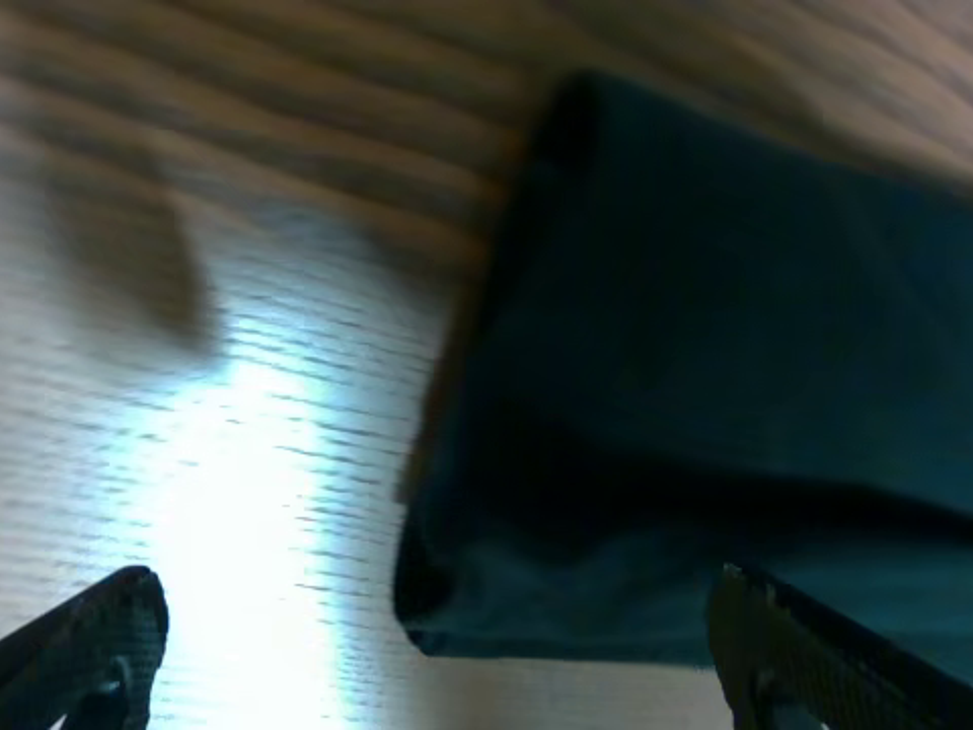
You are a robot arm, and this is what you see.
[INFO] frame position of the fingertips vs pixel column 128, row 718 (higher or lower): higher
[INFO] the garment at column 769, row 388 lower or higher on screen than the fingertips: higher
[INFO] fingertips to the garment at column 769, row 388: 10 cm
